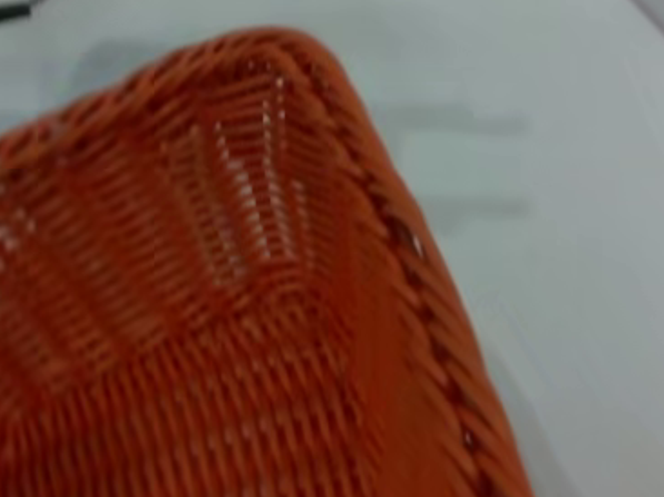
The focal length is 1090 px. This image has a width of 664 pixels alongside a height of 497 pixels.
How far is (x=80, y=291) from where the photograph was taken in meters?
0.41

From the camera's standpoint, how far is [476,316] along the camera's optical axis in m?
0.45

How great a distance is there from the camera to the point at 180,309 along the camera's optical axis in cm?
43.4

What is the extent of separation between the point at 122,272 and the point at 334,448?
105 mm

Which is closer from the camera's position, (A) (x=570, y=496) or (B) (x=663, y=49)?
(A) (x=570, y=496)

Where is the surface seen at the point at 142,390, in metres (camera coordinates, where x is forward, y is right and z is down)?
(0.421, -0.073, 0.055)

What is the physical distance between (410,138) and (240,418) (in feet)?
0.64

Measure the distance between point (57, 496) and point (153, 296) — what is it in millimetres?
84

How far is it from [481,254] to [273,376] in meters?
0.11

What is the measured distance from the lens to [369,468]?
0.38 meters

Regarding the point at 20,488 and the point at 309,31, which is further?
the point at 309,31

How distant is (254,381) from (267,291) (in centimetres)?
4.2

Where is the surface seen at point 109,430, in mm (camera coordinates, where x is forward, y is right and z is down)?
(408, -83, 68)

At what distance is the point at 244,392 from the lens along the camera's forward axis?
416mm

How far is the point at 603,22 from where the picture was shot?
616 mm

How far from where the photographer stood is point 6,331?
0.41 metres

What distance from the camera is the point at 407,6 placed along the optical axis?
2.102 feet

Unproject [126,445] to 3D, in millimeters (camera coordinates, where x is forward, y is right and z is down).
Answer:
(402, -76, 73)

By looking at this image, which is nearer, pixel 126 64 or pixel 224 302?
pixel 224 302

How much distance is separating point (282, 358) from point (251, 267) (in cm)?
3.9

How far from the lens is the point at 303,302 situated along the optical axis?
443mm
